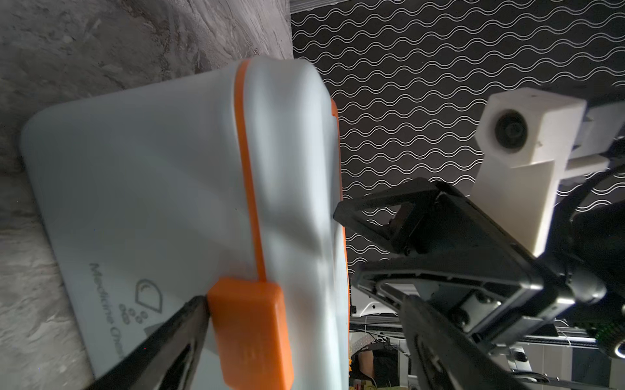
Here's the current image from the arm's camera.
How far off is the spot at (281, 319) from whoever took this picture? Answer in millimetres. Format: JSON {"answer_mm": 90}
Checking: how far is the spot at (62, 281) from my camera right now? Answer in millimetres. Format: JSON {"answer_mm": 124}
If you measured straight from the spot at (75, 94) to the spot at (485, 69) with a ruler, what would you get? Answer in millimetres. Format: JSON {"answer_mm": 861}
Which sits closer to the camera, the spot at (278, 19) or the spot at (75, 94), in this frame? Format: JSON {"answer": "spot at (75, 94)"}
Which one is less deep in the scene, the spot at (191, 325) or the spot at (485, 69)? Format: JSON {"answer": "spot at (191, 325)"}
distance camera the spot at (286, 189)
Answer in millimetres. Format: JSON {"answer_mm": 86}
